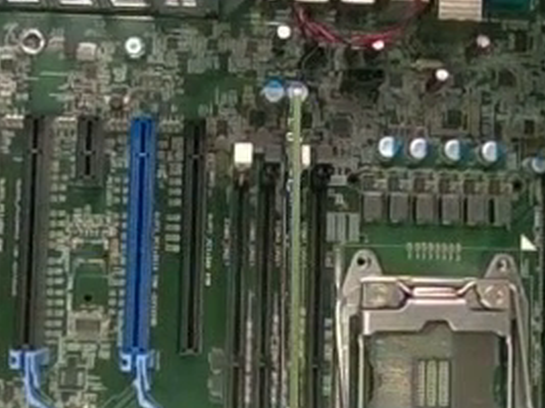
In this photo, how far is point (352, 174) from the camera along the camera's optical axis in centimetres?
32.1

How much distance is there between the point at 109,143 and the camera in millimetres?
315

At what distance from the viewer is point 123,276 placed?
31.1 cm

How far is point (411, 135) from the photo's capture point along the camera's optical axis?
1.063 ft

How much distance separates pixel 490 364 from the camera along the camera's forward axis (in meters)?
0.317

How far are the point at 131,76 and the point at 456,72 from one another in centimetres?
13.0

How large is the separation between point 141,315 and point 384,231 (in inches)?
3.95

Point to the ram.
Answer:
(294, 284)

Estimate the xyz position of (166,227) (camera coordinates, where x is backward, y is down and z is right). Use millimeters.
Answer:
(-313, 9, -41)

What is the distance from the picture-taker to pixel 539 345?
32.1cm

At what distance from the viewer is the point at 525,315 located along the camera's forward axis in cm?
32.2

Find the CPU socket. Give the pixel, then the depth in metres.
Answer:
[439,386], 0.314 metres

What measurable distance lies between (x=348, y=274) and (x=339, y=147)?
50 millimetres

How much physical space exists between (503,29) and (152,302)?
0.180 metres

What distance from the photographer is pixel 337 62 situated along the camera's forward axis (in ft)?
1.061

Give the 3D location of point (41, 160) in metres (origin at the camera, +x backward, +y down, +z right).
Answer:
(-0.308, -0.017, -0.089)
